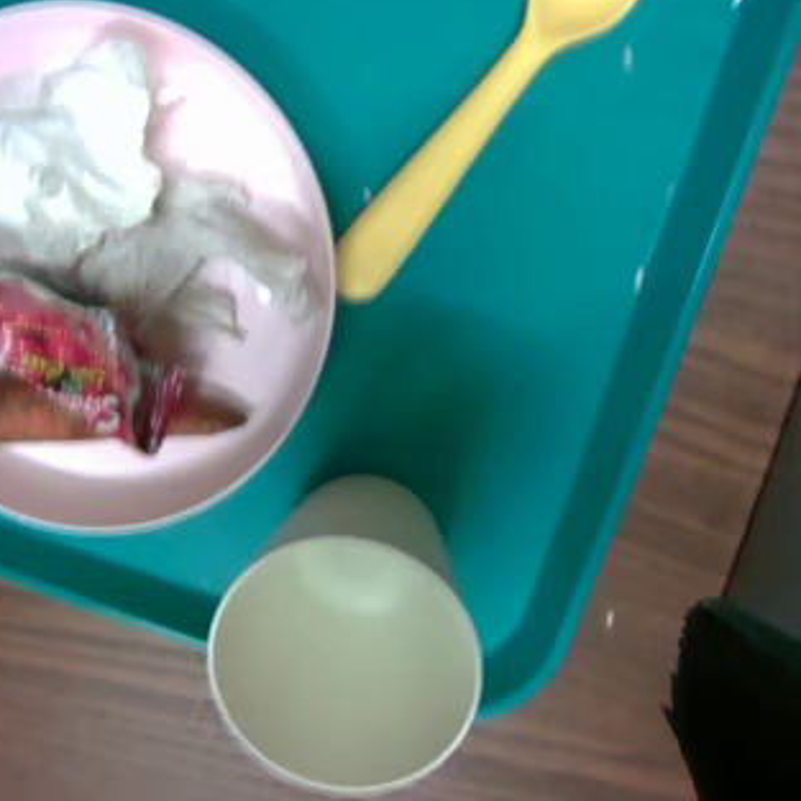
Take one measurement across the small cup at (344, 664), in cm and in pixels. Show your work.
True span: about 7.4 cm
Edge pixels: (224, 604), (467, 726)
Apparent span = sqrt((467 - 224)^2 + (726 - 604)^2) = 272 px
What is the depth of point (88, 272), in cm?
29.0
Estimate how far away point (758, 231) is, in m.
0.27
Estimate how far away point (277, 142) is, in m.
0.28
